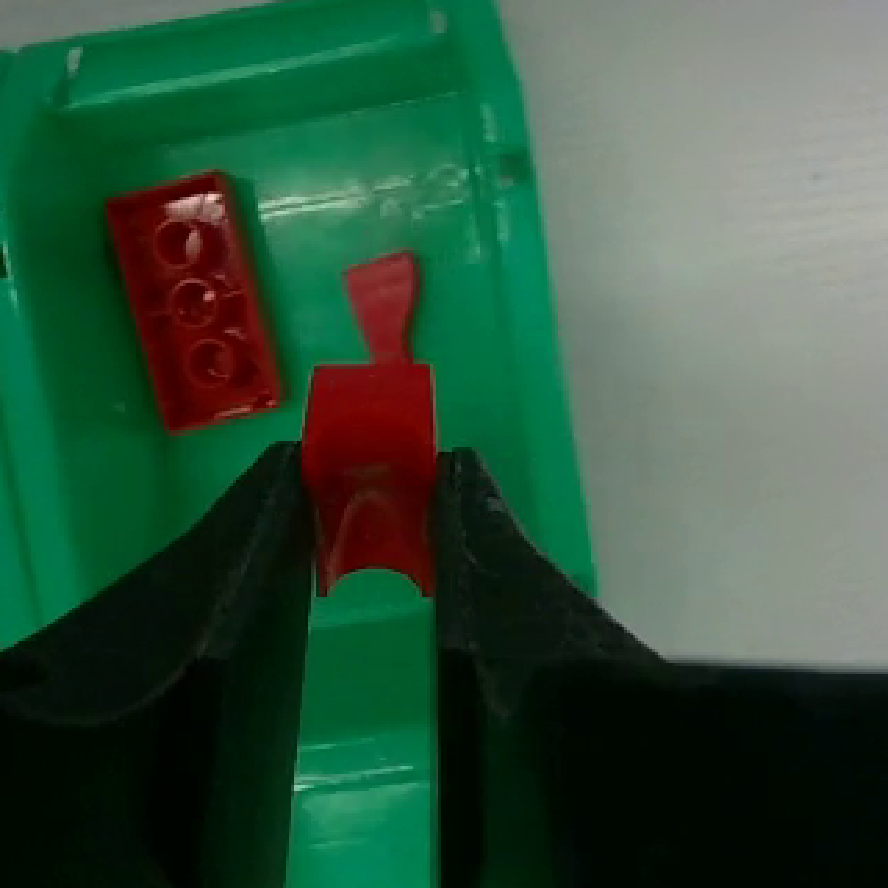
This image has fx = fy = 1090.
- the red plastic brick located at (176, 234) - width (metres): 0.032
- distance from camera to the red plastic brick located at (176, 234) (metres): 0.284
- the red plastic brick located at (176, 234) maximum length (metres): 0.063
